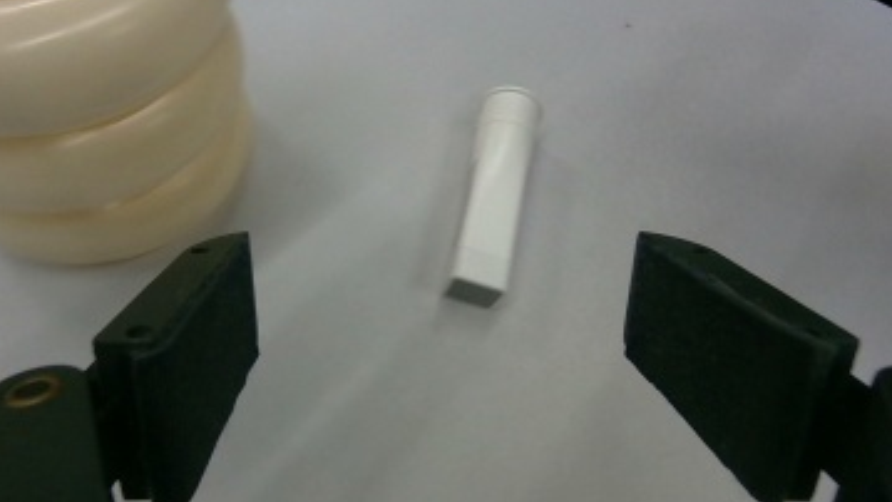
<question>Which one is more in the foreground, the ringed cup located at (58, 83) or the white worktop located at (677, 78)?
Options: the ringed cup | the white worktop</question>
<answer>the ringed cup</answer>
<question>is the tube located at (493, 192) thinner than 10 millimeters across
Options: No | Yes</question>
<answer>No</answer>
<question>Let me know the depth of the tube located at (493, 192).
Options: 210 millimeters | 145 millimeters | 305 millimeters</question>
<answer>210 millimeters</answer>
